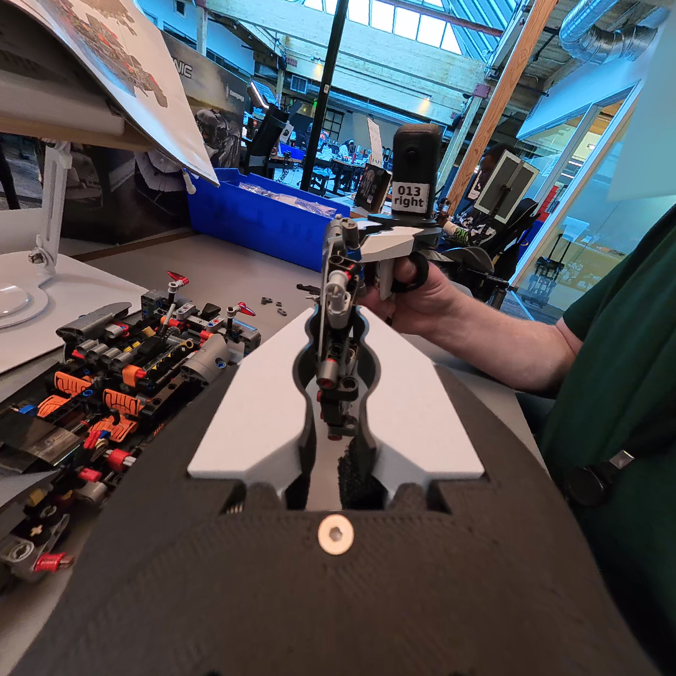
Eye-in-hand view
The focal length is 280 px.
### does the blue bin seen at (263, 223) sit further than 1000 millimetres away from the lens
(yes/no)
no

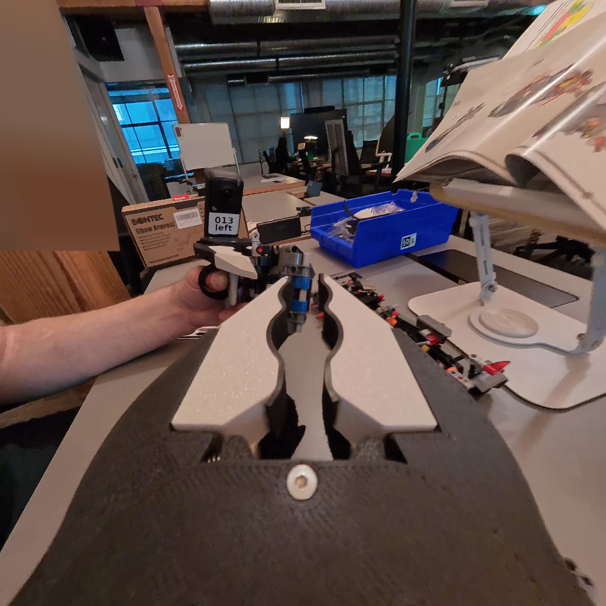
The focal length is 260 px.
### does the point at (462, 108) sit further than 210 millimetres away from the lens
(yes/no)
yes

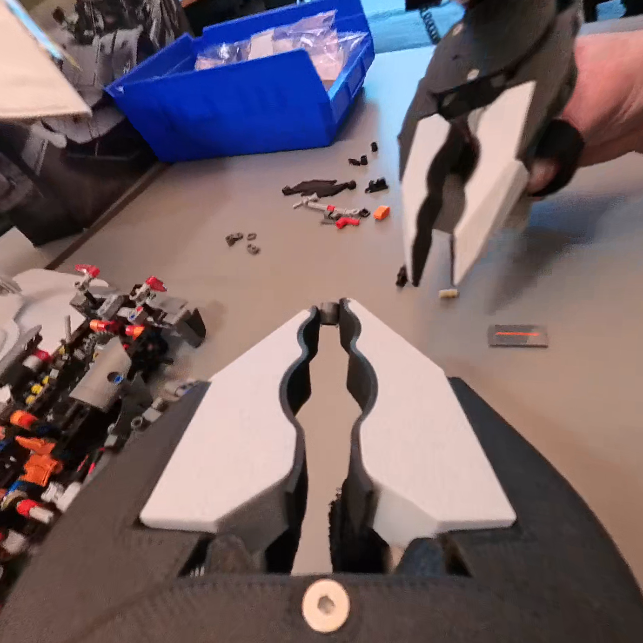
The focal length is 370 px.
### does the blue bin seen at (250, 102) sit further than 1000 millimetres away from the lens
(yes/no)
no

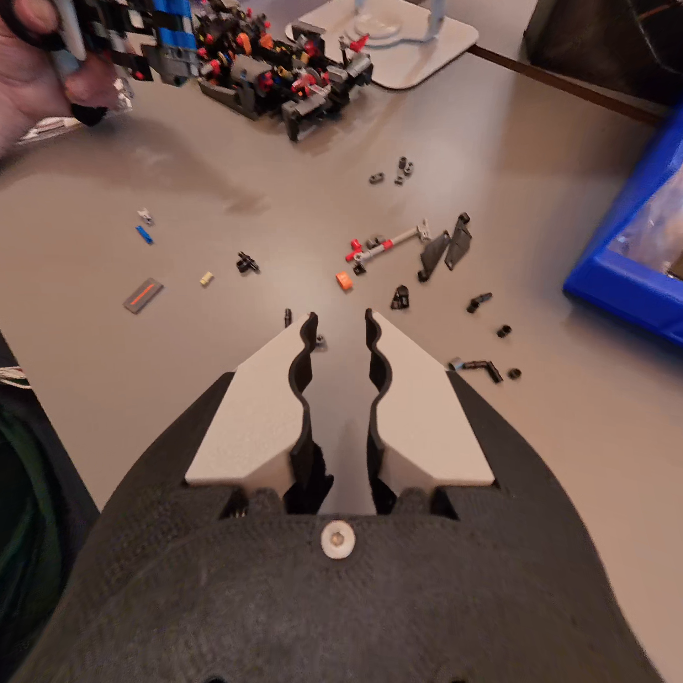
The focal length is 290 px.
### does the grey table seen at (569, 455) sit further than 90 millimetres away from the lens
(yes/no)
yes

